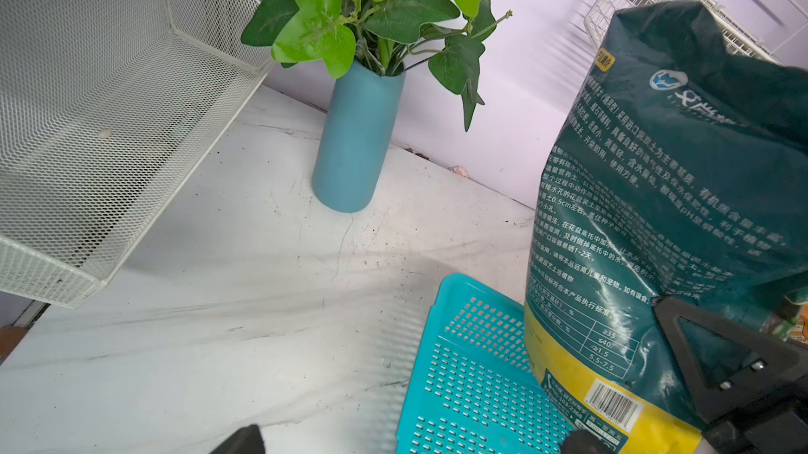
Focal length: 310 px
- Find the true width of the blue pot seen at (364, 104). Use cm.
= 8.3
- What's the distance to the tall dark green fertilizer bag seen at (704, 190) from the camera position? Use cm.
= 18.3
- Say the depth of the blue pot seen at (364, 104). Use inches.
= 14.1
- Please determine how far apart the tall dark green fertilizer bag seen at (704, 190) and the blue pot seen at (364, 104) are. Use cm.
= 31.9
